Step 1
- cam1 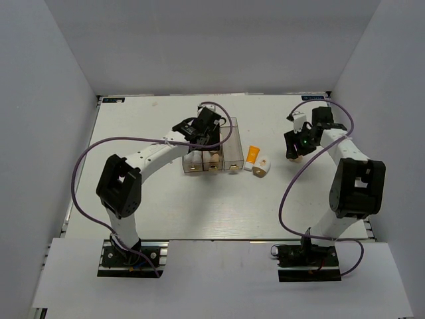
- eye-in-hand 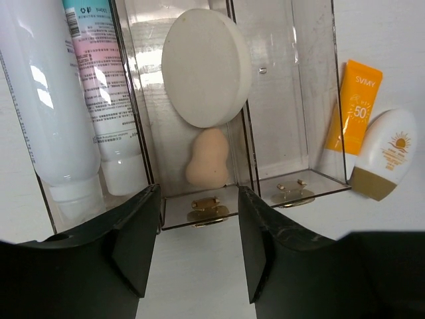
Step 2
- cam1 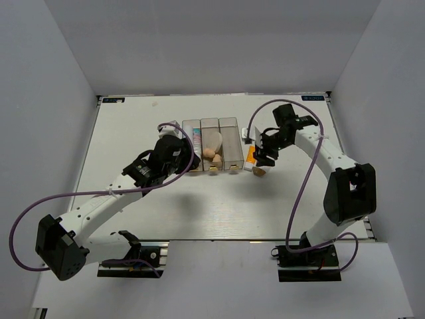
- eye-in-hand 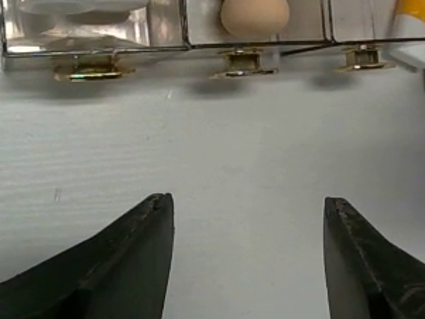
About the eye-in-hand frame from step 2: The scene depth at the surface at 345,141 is 14.6 inches.
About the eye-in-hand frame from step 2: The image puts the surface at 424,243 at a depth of 15.8 inches.
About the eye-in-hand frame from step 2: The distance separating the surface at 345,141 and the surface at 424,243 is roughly 4.2 inches.
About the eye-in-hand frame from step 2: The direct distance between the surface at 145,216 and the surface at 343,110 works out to 10.5 inches.
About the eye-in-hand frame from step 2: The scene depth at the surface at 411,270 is 3.5 inches.
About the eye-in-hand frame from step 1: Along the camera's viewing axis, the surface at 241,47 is 6.8 inches out.
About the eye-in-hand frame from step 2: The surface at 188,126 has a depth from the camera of 12.9 inches.
